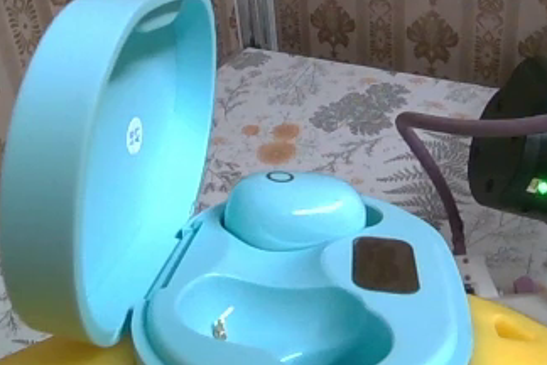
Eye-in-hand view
Measure how far the seated earbud seen at [276, 208] and the pale cyan charging case seen at [340, 352] are from each other. Round it. Answer: approx. 1 inch
What depth would a depth sensor at the camera report for the seated earbud? Round it. Answer: approx. 4 inches
